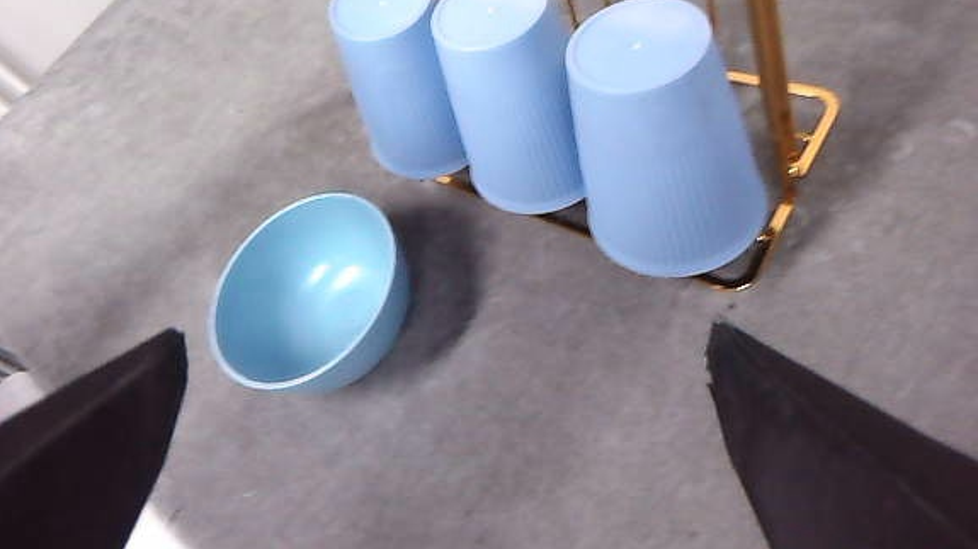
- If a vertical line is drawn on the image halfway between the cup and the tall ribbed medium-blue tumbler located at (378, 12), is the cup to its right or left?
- Right
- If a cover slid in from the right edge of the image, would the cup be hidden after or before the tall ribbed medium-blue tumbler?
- Before
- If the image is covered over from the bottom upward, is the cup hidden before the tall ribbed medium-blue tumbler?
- Yes
